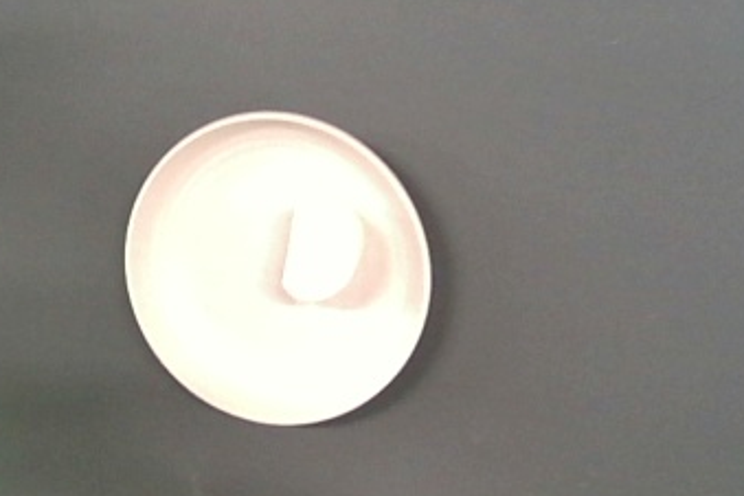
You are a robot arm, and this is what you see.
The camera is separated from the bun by 0.50m.
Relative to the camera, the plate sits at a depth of 0.56m.
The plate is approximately 0.19m in width.
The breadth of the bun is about 0.04m.
